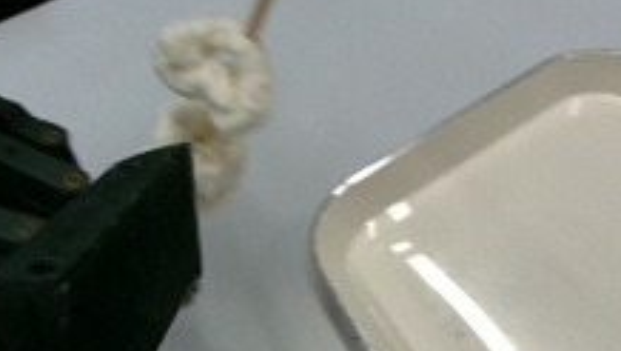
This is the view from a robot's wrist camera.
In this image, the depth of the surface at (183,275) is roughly 9.7 centimetres.
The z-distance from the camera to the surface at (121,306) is 7.8 centimetres.
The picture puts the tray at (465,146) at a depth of 24.0 centimetres.
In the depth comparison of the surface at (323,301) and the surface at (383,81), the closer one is the surface at (323,301).
